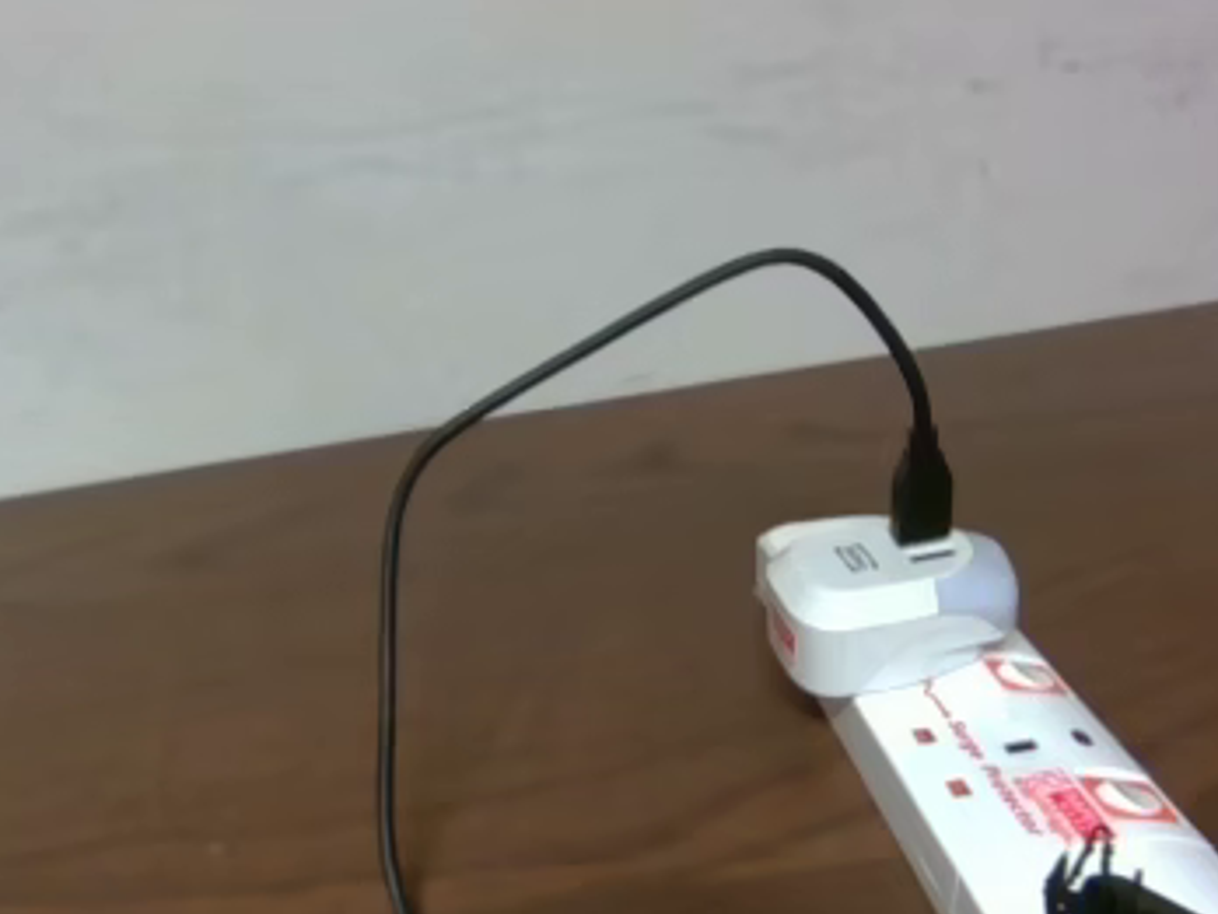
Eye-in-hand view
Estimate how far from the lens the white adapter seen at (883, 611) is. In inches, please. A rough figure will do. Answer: 13 inches
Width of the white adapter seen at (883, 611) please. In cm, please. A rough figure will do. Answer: 8 centimeters
